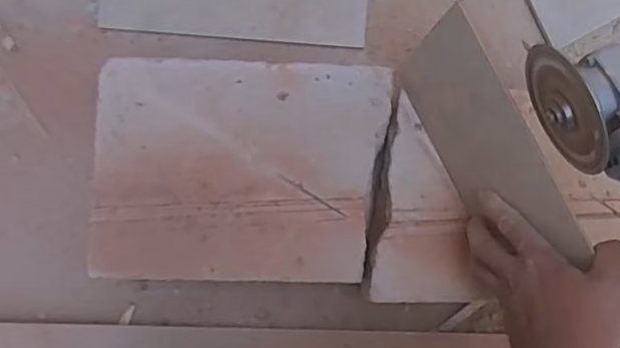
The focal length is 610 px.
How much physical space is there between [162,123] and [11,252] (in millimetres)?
208

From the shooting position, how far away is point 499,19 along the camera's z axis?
64.0 cm

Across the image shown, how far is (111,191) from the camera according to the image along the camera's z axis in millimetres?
553

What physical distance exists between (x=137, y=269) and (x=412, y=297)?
24.1 cm

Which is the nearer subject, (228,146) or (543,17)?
(228,146)

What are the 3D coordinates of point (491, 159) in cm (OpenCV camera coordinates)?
(14.4, -1.1, 46.8)

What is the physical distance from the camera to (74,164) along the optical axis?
64.2 cm

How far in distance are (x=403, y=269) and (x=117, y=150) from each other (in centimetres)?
27.4

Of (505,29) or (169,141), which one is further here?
(505,29)

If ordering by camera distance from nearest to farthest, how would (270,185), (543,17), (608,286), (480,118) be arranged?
(608,286), (480,118), (270,185), (543,17)

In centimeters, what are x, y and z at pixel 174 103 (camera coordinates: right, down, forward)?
(-12.0, -6.3, 56.2)

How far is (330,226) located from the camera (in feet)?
1.786

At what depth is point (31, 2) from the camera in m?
0.653

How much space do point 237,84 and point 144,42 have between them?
14.5cm

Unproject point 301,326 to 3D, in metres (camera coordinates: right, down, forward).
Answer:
(-0.006, 0.152, 0.604)

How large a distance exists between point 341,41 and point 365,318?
0.286 metres

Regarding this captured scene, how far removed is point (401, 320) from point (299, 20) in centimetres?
32.7

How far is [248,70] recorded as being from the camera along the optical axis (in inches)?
22.14

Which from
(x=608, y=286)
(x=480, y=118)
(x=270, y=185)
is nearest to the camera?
(x=608, y=286)

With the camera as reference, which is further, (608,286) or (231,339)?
(231,339)

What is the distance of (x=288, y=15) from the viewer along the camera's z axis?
64.0 centimetres

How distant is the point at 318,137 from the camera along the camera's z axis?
1.818 ft

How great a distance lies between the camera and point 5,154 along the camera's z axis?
63.2 centimetres
